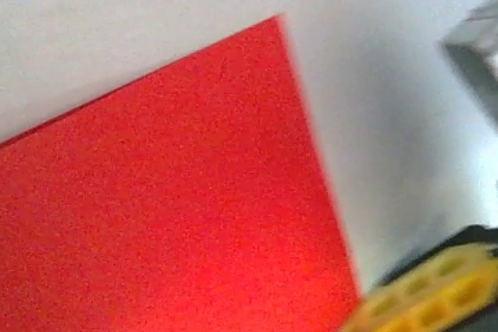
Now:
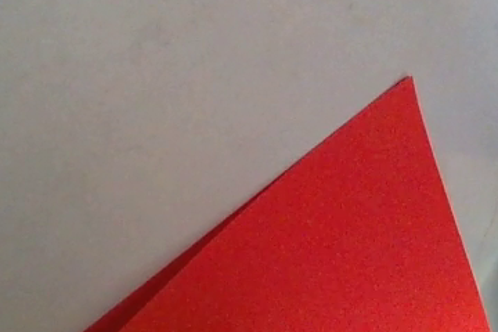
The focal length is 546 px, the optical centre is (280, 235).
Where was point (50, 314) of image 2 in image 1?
out of view
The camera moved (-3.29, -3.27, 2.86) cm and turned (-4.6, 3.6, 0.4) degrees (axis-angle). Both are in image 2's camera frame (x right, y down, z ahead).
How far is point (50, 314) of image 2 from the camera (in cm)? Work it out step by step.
Same point in image 1: out of view, so can't triangulate
Depth by eye ≈ 6.1 cm
